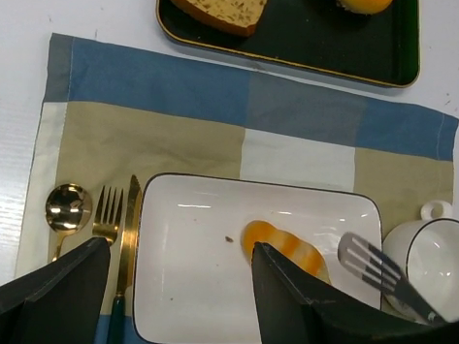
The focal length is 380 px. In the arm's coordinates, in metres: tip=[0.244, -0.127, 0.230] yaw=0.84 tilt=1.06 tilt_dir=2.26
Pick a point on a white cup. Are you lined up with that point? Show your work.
White cup: at (442, 256)
Where the gripper would land if lowered straight down: (125, 259)
Gap right in the picture ≈ 0.348 m
Gap up in the picture ≈ 0.007 m
Picture right, in the arm's axes = (cos(yaw), sin(yaw)) = (cos(0.84), sin(0.84)) = (0.667, 0.745)
Picture up, in the arm's axes = (-sin(yaw), cos(yaw)) = (-0.745, 0.667)
Move = gap right × picture right + gap up × picture up = 0.348 × (0.667, 0.745) + 0.007 × (-0.745, 0.667) = (0.227, 0.264) m
Target = tip + move = (0.244, -0.127) + (0.227, 0.264) = (0.471, 0.137) m
Distance to move = √(0.227² + 0.264²) = 0.348 m
Lined up (within 0.02 m)? 0.348 ≥ 0.02, so no
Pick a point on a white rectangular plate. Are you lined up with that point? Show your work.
White rectangular plate: at (194, 287)
Where the gripper would land if lowered straight down: (125, 259)
Gap right in the picture ≈ 0.066 m
Gap up in the picture ≈ -0.026 m
Picture right, in the arm's axes = (cos(yaw), sin(yaw)) = (cos(0.84), sin(0.84)) = (0.667, 0.745)
Picture up, in the arm's axes = (-sin(yaw), cos(yaw)) = (-0.745, 0.667)
Move = gap right × picture right + gap up × picture up = 0.066 × (0.667, 0.745) + (-0.026) × (-0.745, 0.667) = (0.063, 0.032) m
Target = tip + move = (0.244, -0.127) + (0.063, 0.032) = (0.307, -0.095) m
Distance to move = √(0.063² + 0.032²) = 0.071 m
Lined up (within 0.02 m)? 0.071 ≥ 0.02, so no
